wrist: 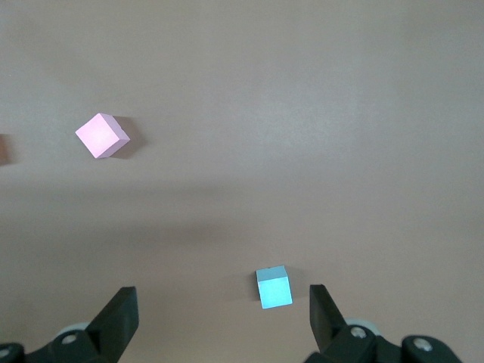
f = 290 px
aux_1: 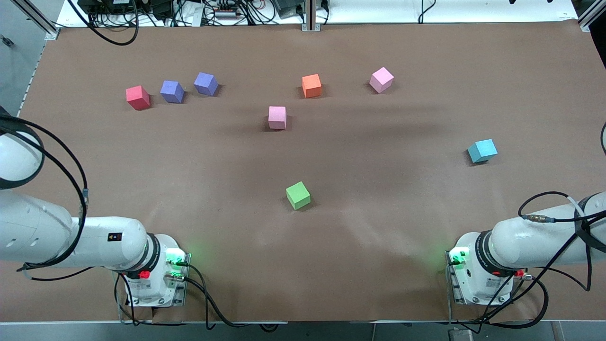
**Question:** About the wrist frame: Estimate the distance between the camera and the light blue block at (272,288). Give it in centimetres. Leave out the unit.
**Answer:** 58.0

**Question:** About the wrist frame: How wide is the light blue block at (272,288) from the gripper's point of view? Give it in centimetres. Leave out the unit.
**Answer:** 6.4

